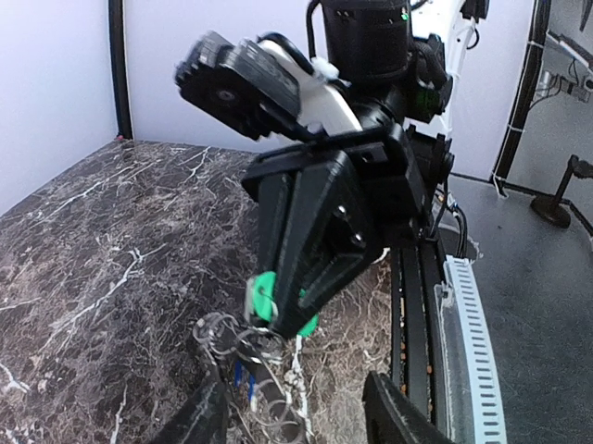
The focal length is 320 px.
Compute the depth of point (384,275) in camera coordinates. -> Around 40.1 cm.
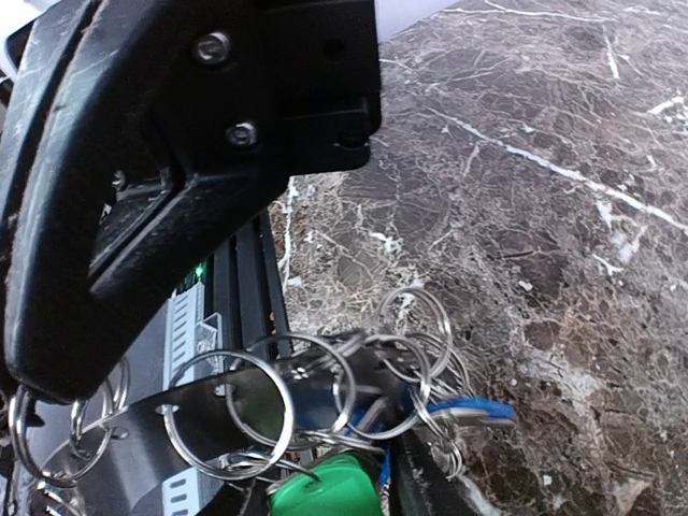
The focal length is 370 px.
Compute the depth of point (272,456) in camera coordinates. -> Around 7.4 cm.
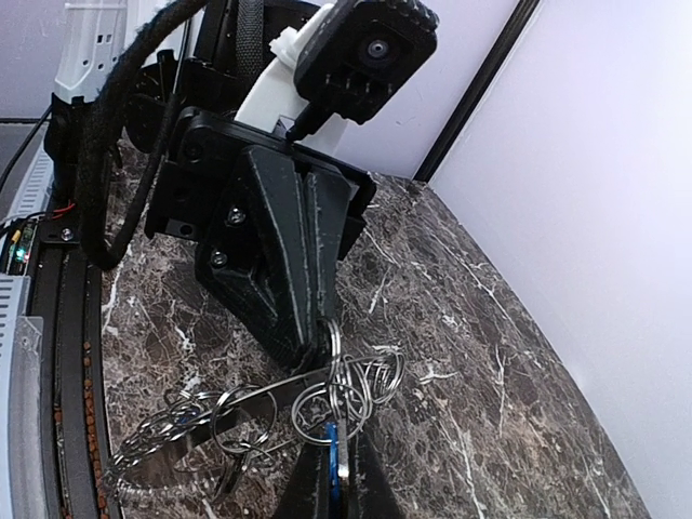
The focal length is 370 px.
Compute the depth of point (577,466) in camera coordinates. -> Around 41.3 cm.
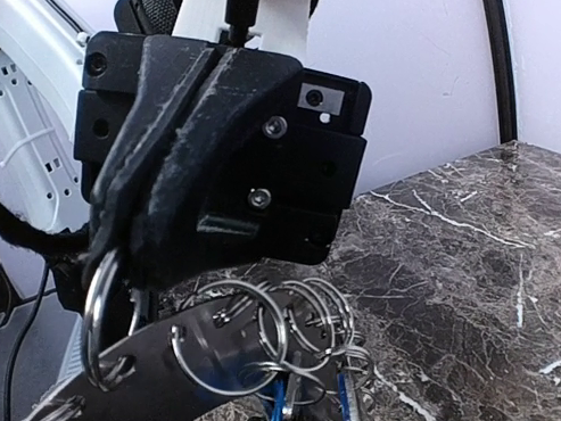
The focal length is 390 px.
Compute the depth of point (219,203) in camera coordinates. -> Around 12.3 cm.
